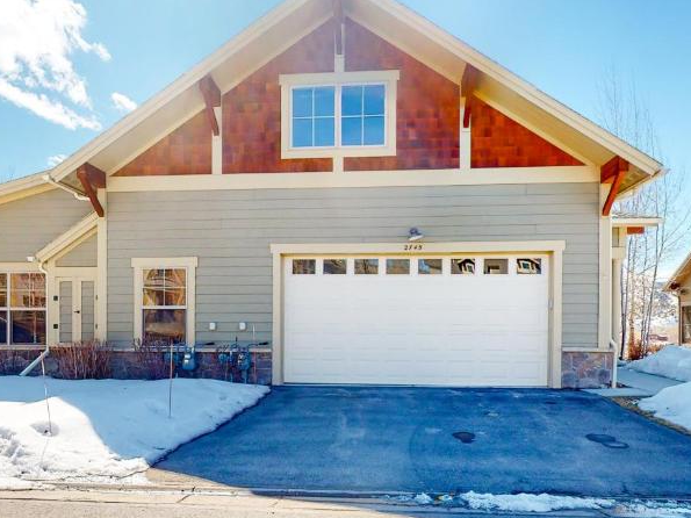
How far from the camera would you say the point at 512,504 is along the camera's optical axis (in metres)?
5.11

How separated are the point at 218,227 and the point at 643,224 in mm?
9609

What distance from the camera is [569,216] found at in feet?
36.2

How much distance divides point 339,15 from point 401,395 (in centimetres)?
675

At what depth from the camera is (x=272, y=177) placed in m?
11.1

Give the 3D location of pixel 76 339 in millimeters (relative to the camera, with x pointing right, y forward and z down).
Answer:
(-5653, 12099, 1685)

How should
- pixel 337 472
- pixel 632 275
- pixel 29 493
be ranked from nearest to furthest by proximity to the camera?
pixel 29 493 → pixel 337 472 → pixel 632 275

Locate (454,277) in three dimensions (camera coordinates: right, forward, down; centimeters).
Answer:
(192, 1108, 31)

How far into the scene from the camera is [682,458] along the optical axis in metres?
6.70

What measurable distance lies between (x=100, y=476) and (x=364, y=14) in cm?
891

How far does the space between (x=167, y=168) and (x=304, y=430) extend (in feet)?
19.7

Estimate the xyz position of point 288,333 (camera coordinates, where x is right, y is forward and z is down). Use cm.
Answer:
(-109, 1114, 138)

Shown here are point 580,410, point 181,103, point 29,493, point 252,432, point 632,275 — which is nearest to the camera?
point 29,493

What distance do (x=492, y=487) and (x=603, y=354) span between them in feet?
20.8

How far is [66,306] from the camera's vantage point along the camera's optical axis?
12227 mm

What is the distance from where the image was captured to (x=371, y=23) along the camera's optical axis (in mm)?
11076

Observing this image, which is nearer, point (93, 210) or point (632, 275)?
point (93, 210)

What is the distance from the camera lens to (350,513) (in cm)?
482

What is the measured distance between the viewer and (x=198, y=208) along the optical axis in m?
11.2

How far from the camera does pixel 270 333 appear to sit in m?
11.0

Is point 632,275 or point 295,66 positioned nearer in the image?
point 295,66

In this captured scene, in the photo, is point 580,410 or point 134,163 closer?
point 580,410

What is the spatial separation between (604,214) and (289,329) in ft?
19.4
